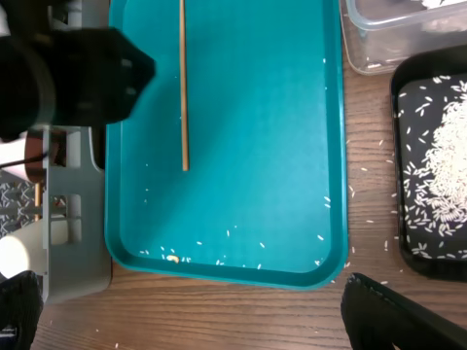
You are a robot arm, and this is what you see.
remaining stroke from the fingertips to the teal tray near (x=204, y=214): 0.258m.
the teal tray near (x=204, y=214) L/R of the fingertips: Right.
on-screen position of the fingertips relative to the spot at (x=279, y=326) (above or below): Above.
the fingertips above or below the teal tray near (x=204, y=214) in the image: Below.
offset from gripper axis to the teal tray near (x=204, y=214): Right 0.017m, down 0.134m.
